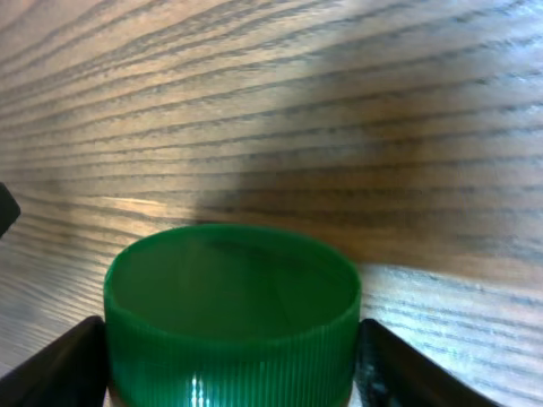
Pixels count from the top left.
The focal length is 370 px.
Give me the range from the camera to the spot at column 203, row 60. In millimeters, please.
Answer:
122 mm or so.
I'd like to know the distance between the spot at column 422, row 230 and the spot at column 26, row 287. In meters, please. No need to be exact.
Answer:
0.20 m or so.
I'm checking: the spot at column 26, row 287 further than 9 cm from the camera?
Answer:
Yes
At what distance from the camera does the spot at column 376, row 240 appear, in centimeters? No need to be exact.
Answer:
Roughly 12 cm.
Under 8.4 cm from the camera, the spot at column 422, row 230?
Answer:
No
